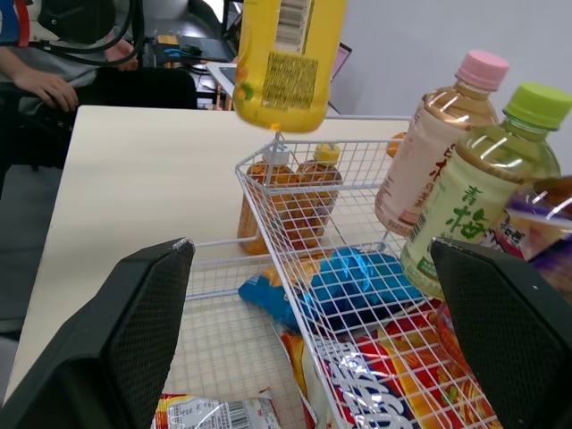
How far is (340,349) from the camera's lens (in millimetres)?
287

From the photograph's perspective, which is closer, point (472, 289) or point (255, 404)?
point (472, 289)

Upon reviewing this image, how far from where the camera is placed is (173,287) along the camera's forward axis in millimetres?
85

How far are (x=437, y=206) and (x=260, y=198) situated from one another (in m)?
0.149

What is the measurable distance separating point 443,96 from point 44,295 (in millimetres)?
419

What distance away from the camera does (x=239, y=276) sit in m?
0.424

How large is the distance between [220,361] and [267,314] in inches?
2.90

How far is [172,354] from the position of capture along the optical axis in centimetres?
8.5

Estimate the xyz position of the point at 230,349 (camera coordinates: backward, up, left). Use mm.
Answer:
(-353, -134, 59)

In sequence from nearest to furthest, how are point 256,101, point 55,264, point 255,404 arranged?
point 256,101, point 255,404, point 55,264

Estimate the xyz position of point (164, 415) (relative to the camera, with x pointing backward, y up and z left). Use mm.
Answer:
(-256, -147, 92)

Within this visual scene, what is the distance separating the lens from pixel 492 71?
233 millimetres

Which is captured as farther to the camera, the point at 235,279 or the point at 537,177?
the point at 235,279

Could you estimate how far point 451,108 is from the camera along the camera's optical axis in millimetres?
251

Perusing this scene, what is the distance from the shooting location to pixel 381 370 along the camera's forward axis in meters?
0.275

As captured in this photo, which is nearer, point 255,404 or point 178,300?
point 178,300

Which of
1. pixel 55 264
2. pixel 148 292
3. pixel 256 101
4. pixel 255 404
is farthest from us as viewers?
pixel 55 264

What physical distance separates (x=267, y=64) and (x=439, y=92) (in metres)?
0.140

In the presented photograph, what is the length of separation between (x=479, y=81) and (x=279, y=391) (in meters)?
0.306

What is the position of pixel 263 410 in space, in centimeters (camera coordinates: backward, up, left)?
(-27.6, -15.4, 2.0)

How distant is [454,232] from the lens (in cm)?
22.6

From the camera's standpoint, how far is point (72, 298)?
364mm

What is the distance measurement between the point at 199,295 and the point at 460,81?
0.325 m
